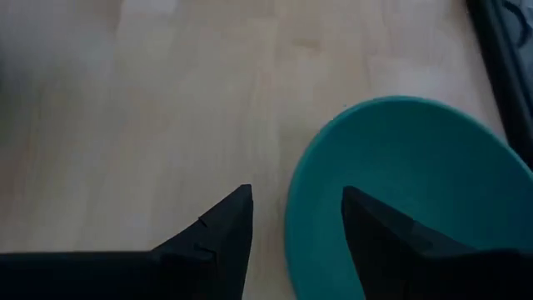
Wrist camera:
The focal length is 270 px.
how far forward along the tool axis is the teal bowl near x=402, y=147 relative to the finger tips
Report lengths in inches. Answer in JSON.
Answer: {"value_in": 2.9}
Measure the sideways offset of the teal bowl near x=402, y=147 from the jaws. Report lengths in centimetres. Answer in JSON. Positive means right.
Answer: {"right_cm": 7.9}
